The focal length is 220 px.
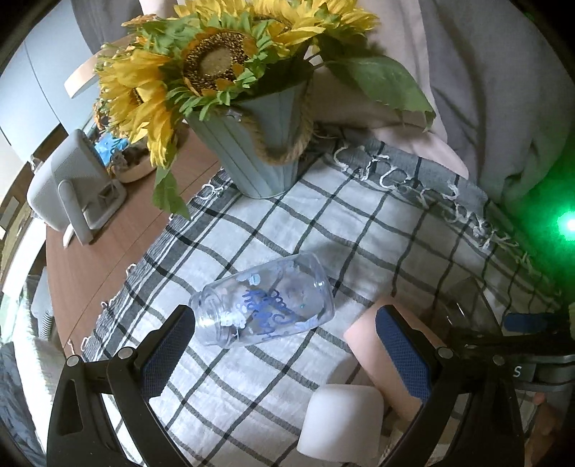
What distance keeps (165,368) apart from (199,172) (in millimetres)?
353

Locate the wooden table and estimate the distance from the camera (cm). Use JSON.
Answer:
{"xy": [107, 244], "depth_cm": 30.8}

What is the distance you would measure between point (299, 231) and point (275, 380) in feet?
0.563

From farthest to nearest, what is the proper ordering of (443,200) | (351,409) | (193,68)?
1. (443,200)
2. (351,409)
3. (193,68)

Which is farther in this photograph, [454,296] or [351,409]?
[454,296]

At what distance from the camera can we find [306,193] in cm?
29.6

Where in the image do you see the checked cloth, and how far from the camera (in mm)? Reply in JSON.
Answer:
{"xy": [323, 223], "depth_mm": 269}

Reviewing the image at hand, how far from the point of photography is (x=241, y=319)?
162mm

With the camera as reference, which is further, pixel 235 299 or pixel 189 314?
pixel 235 299

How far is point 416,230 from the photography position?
0.815 feet

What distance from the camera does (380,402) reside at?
128mm

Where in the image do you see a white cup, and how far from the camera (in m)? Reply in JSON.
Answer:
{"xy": [341, 420], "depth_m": 0.115}

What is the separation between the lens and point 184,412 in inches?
6.75

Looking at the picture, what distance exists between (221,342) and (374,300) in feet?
0.519

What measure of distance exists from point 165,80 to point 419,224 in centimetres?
30.2

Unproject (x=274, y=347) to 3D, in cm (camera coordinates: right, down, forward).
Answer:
(-1.1, 10.4, 20.5)

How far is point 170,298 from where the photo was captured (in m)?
0.241

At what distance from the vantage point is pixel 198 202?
1.026 feet

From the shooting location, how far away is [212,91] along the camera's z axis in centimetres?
9.3

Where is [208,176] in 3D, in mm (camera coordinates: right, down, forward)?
(-129, -113, 346)
